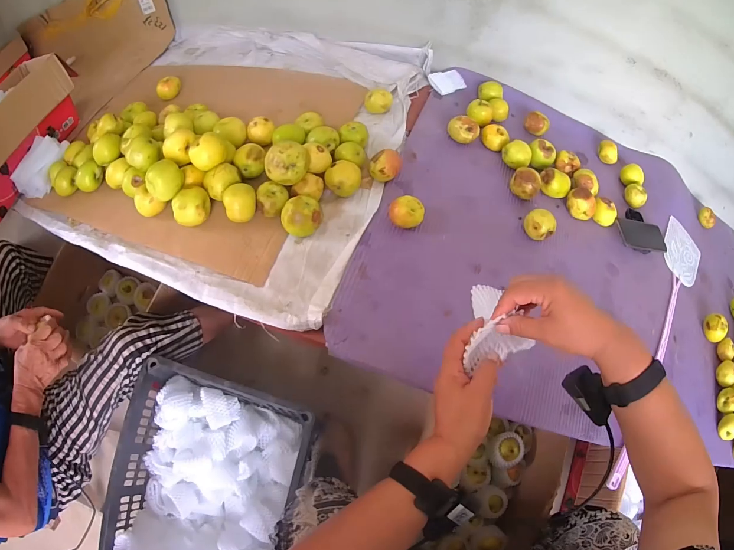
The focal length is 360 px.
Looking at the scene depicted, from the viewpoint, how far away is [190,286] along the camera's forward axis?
0.515 meters

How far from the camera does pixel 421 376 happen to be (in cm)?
48.4

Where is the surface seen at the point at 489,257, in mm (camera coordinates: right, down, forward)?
(207, -31, 589)

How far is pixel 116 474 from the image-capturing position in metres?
0.474

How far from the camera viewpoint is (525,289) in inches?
12.98

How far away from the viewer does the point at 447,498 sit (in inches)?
12.59

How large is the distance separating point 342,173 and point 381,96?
0.266m

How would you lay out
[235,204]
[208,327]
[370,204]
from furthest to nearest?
[208,327], [370,204], [235,204]

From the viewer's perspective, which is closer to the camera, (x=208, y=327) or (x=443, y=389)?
(x=443, y=389)

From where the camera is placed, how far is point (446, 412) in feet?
1.149

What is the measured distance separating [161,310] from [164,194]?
29.0 cm

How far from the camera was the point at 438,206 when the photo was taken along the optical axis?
2.027 ft

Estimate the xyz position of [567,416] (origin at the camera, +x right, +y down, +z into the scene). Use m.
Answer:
(0.303, 0.211, 0.457)

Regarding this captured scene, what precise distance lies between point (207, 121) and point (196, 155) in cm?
15.3

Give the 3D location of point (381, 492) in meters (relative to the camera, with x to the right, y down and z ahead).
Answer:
(0.013, 0.214, 0.311)

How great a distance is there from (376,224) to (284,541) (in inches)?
19.14

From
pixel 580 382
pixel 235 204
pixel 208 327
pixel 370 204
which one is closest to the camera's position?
pixel 580 382

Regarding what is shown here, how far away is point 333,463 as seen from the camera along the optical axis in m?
0.733

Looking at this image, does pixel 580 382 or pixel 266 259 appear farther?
pixel 266 259

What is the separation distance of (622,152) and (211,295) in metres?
1.076

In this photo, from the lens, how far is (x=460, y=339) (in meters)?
0.376

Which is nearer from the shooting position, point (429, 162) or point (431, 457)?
point (431, 457)

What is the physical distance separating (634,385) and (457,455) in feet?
0.625
